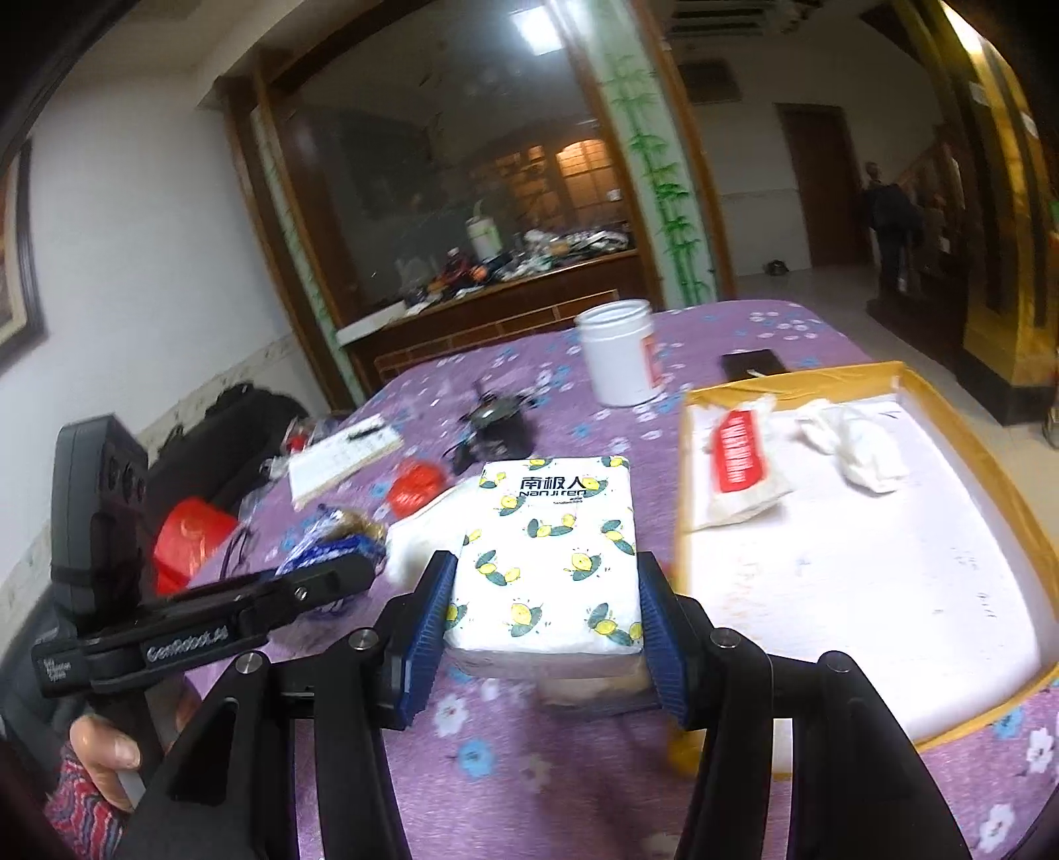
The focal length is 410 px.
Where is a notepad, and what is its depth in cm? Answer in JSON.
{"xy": [322, 467], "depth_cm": 57.1}
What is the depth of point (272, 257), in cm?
135.7
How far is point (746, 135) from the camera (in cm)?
289.1
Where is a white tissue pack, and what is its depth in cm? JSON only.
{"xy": [546, 593], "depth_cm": 10.3}
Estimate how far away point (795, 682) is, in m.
0.06
